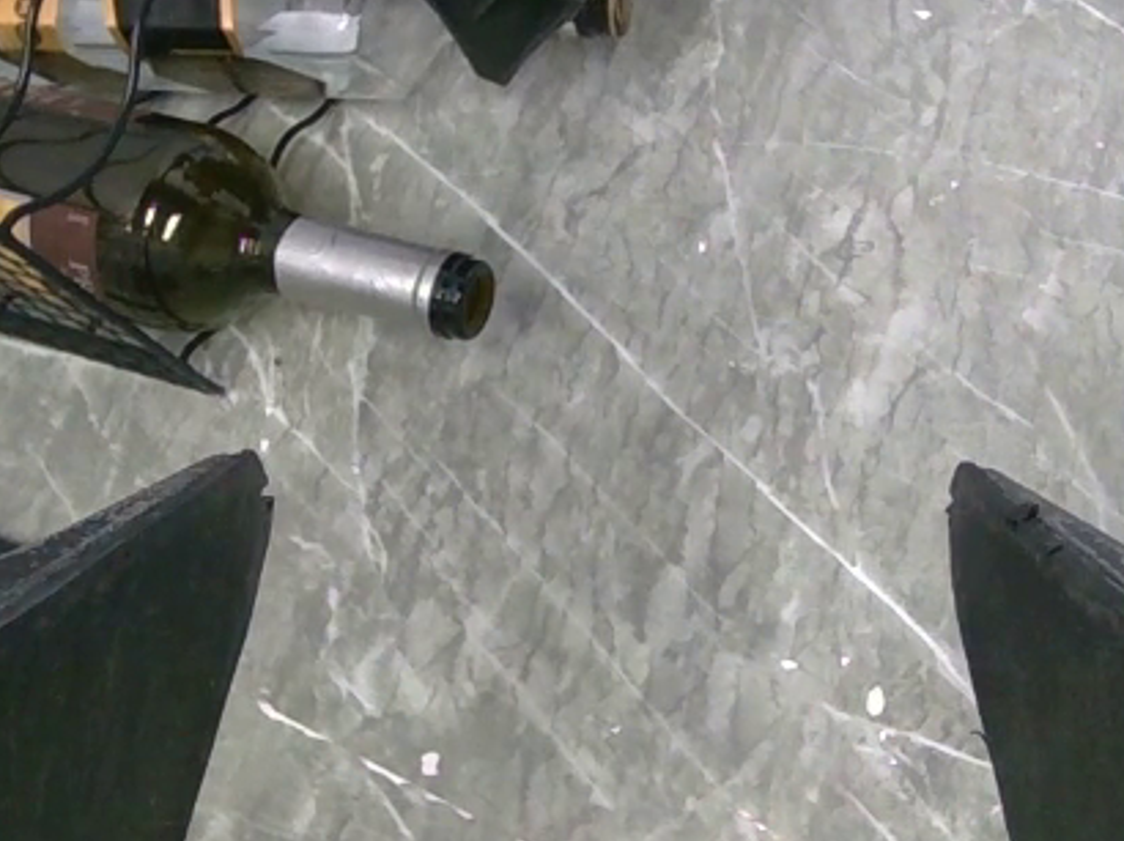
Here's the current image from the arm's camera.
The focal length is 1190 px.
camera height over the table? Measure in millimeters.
It's 388 millimeters up.

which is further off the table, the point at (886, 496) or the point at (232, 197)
The point at (232, 197) is higher.

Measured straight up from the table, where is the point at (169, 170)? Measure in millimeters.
Its height is 70 millimeters.

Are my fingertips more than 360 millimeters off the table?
no

